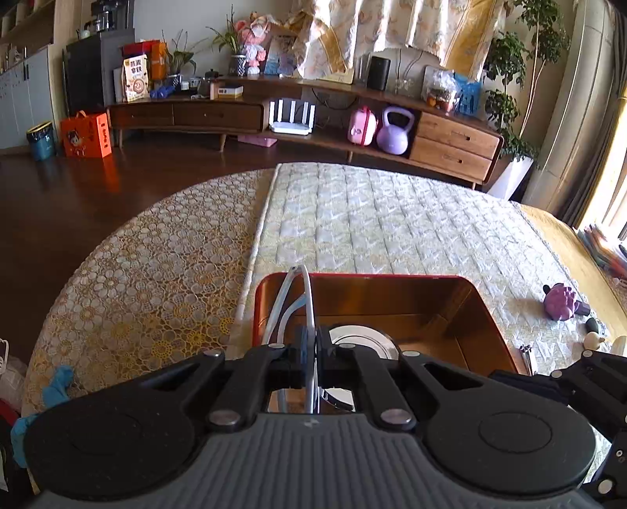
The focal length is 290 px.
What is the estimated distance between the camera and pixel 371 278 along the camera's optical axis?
0.220 meters

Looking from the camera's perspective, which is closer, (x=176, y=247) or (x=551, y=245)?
(x=176, y=247)

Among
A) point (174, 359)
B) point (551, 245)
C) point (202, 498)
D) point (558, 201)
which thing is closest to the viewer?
point (202, 498)

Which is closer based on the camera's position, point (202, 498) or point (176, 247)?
point (202, 498)

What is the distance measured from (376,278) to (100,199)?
154.5 centimetres

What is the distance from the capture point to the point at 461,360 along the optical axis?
23.0 centimetres

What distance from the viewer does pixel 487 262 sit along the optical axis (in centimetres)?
35.7

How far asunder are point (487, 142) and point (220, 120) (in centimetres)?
152.6

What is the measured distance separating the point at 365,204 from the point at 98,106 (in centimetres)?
211.1

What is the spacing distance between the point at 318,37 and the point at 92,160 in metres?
1.676

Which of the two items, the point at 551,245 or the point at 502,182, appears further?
the point at 502,182

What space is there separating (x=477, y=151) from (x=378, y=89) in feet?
2.231

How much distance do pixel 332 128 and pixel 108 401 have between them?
1.844 meters

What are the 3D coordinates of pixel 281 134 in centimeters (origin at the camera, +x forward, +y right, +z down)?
(155.9, -16.6, -71.9)

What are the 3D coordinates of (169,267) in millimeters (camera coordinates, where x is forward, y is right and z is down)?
(291, -151, 6)

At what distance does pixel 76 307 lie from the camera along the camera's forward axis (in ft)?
0.750

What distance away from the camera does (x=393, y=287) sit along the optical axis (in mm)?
232

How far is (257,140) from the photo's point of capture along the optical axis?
172.0 centimetres

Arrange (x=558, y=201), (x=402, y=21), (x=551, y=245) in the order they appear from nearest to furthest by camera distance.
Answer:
(x=551, y=245)
(x=402, y=21)
(x=558, y=201)

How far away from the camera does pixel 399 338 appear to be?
246mm

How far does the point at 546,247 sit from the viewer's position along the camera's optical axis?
42.2 cm

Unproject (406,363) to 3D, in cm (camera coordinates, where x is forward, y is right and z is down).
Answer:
(8.5, 3.0, 3.2)

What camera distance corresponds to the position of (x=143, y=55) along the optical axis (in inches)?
53.70
